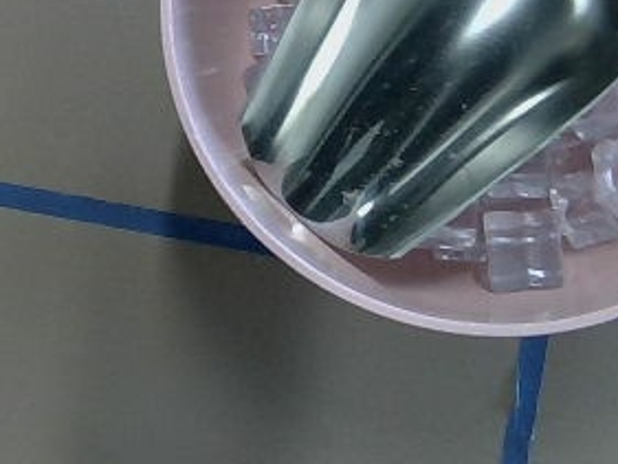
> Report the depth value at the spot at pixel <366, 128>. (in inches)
12.9 in.
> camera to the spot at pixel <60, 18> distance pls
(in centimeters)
40.9 cm.
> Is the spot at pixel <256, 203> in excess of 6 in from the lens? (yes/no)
Yes.
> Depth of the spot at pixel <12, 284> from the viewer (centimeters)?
40.3 cm.
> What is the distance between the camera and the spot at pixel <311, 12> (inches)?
12.7 in.
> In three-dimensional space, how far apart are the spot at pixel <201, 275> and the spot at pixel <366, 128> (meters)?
0.107 m.
